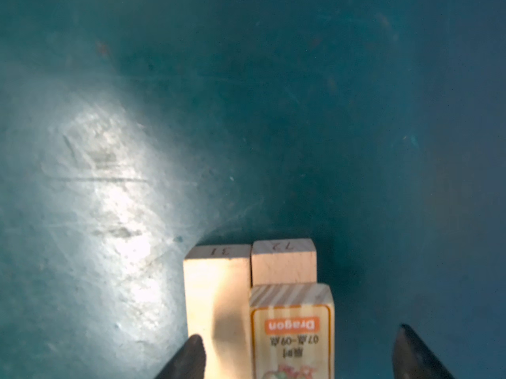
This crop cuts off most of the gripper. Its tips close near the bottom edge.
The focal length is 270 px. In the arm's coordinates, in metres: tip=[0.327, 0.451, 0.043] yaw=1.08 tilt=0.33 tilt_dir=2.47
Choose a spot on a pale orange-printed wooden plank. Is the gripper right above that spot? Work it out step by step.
Pale orange-printed wooden plank: pixel (291, 371)
Spot straight below the gripper: (284, 346)
Offset right in the image ~ 0.002 m
Offset up in the image ~ -0.007 m
Image right, in the arm's axes = (cos(yaw), sin(yaw)) = (cos(1.08), sin(1.08)) = (0.471, 0.882)
Image up, in the arm's axes = (-sin(yaw), cos(yaw)) = (-0.882, 0.471)
Move = offset right * image right + offset up * image up = 0.002 * (0.471, 0.882) + (-0.007) * (-0.882, 0.471) = (0.007, -0.002) m
Target = tip + move = (0.327, 0.451) + (0.007, -0.002) = (0.334, 0.449) m
Distance to move = sqrt(0.007**2 + (-0.002)**2) = 0.007 m
Lined up (within 0.02 m)? 0.007 < 0.02, so yes
